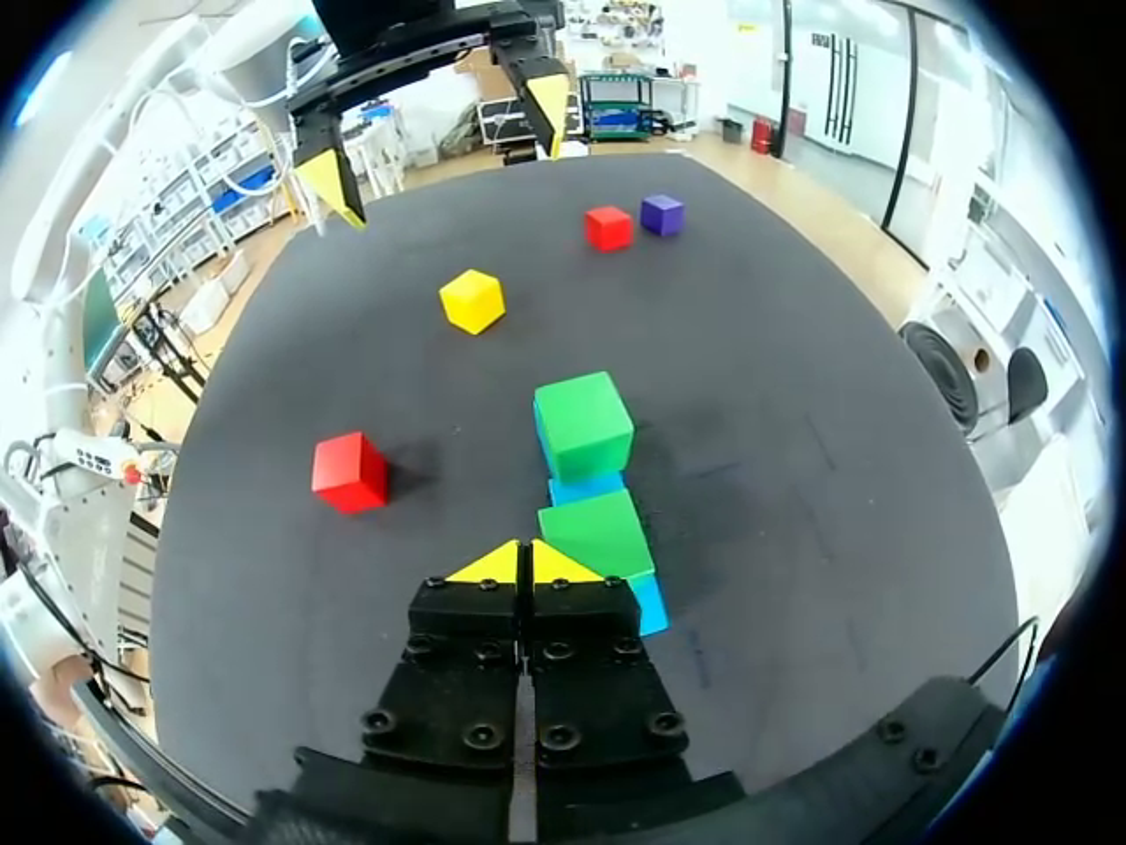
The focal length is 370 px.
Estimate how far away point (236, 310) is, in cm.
199.4
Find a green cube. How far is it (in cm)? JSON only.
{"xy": [584, 426], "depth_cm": 13.2}
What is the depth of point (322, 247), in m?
0.41
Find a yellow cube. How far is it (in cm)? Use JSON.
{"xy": [470, 298], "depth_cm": 23.7}
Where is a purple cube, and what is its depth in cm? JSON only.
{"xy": [662, 212], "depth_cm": 29.5}
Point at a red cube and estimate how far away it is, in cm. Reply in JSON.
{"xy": [349, 470], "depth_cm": 16.4}
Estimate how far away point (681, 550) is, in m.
0.15
